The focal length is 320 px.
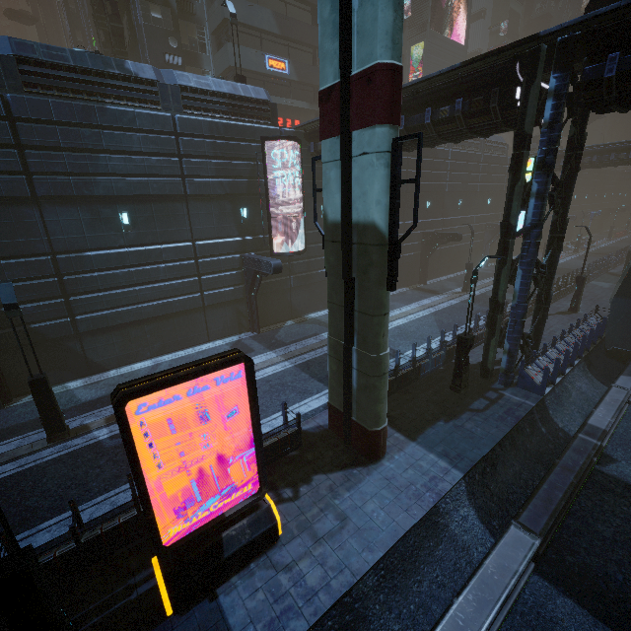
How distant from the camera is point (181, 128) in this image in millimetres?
15383

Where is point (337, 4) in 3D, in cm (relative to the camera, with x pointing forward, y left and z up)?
(684, -48, 674)

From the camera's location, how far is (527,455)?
10.8m

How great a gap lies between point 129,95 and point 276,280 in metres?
11.6

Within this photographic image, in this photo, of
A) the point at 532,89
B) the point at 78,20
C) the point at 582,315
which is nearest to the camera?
the point at 532,89

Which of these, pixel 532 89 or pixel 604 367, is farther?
pixel 604 367

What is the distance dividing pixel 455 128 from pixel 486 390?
10920 millimetres

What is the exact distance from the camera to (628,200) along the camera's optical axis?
247ft

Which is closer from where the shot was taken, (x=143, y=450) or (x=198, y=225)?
(x=143, y=450)

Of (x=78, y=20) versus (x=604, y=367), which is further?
(x=78, y=20)

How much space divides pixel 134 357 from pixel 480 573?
1682 centimetres

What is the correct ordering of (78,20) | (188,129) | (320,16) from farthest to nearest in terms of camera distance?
(78,20) > (188,129) > (320,16)

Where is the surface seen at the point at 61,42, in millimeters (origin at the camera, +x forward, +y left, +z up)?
(50062, 40285, 43257)

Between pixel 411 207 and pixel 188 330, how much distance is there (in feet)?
69.1

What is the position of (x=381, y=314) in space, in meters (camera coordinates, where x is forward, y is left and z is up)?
(8.23, -1.71, 0.04)

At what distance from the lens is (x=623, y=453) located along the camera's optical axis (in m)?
11.1

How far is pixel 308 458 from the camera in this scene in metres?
9.97

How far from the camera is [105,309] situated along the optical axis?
1530 centimetres

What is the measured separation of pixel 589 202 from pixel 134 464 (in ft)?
257

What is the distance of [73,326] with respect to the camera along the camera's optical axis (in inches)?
577

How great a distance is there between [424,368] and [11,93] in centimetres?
1989

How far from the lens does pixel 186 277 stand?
17.4m

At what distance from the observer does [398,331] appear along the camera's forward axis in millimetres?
19500
